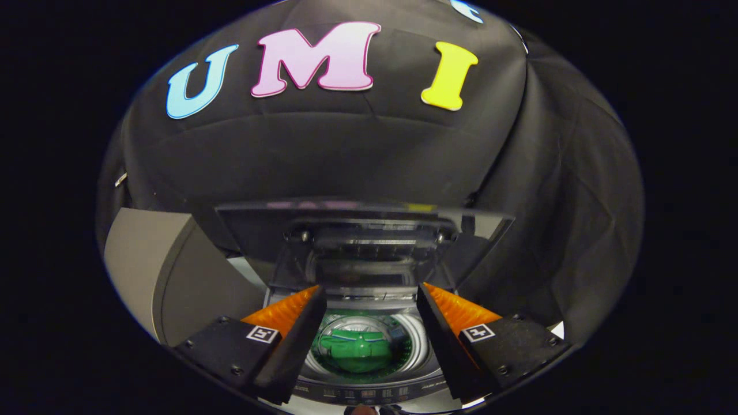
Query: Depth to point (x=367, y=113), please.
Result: 0.480 m
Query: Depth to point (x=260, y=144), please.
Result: 0.495 m
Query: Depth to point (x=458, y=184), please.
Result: 0.729 m
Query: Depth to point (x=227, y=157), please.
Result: 0.486 m
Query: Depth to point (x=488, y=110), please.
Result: 0.470 m
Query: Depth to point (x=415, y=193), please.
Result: 0.742 m
